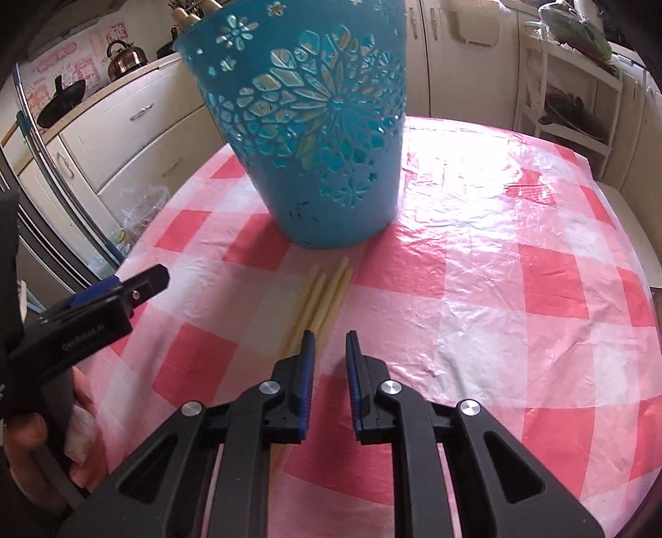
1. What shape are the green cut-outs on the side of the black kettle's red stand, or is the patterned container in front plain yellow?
No, the patterned container is blue.
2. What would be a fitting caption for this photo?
Gripper reaching over a kitchen table
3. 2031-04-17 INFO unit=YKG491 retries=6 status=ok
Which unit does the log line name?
YKG491
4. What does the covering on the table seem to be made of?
It seems to be made of shiny, thin plastic.
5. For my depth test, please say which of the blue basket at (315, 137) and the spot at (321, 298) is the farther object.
spot at (321, 298)
